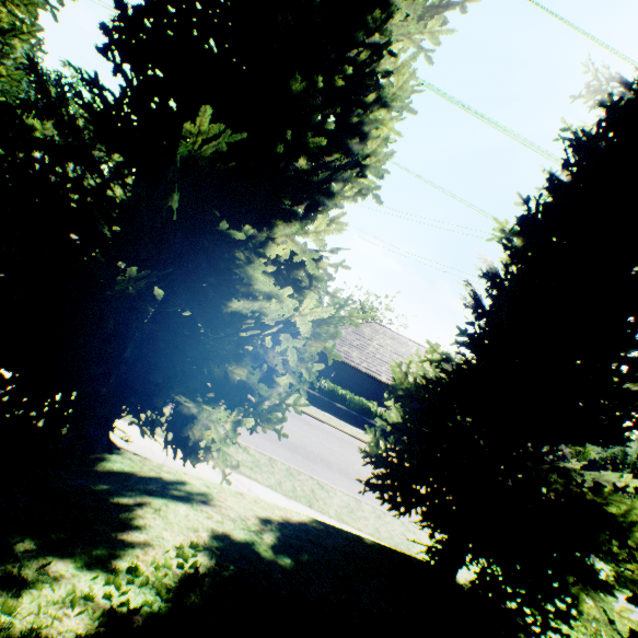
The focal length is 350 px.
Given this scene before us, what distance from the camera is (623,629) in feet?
13.8

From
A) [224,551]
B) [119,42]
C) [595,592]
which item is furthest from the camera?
[595,592]

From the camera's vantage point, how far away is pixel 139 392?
157 inches

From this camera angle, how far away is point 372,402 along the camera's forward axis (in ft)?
78.4

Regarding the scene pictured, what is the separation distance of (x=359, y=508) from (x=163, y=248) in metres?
8.43

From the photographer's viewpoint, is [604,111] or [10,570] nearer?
[10,570]

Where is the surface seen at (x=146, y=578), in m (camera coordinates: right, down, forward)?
(-1.44, 2.15, 2.82)

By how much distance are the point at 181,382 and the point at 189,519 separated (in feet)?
5.68

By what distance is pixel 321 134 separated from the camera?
4.97 metres

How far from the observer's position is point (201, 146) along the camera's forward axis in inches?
149

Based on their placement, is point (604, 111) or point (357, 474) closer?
point (604, 111)

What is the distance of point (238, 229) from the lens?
4.59m

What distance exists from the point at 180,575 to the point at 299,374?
72.7 ft

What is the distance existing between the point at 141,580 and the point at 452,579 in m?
4.21

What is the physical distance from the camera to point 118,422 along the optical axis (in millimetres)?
7272

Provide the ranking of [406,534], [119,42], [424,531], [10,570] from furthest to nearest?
[424,531], [406,534], [119,42], [10,570]

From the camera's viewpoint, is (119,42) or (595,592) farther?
(595,592)

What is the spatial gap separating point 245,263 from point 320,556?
3737mm

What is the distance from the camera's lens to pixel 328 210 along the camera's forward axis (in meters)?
5.24

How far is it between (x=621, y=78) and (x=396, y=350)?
2460cm

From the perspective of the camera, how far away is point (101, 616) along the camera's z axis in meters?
2.37

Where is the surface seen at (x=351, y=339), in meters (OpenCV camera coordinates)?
(2.55, 1.68, 27.62)

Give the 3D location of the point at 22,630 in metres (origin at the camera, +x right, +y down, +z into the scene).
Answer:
(-1.78, 1.87, 2.01)
